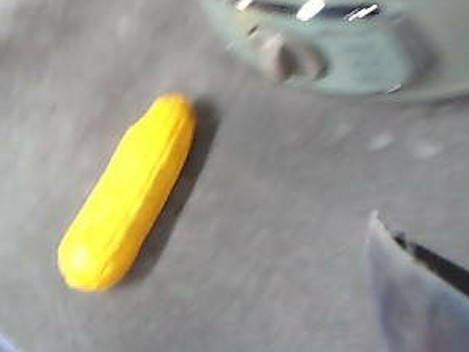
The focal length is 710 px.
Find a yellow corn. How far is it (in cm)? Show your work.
Position in the image: (102, 241)
Edges: (75, 287), (187, 100)
Size in pixels = sqrt((187 - 75)**2 + (287 - 100)**2) = 218 px
Real size ~ 13.4 cm
Distance = focal length * real size / size in pixels = 710 * 13.4 / 218 = 43.6 cm
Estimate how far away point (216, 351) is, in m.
0.390
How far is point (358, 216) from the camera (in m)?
0.384
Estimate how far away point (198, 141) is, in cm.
46.2
